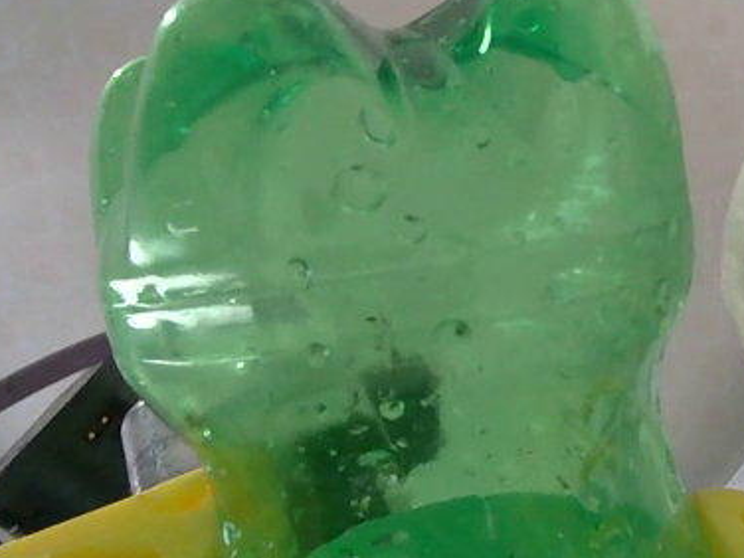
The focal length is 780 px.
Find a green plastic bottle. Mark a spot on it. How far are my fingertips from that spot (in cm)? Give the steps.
Where the fingertips would meet: pixel (489, 516), depth ≈ 9.3 cm
Green plastic bottle: pixel (394, 250), depth ≈ 6.9 cm
Forward = object depth − fingertip depth = 6.9 − 9.3 = -2.4 cm
Right of the fingertips ≈ -0.9 cm
Down from the fingertips ≈ -3.3 cm
Distance = √(forward² + right² + down²) = √((-2.4)² + (-0.9)² + (-3.3)²) = 4.2 cm
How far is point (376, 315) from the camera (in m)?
0.068
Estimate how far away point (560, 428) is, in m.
0.070
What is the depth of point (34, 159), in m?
0.650
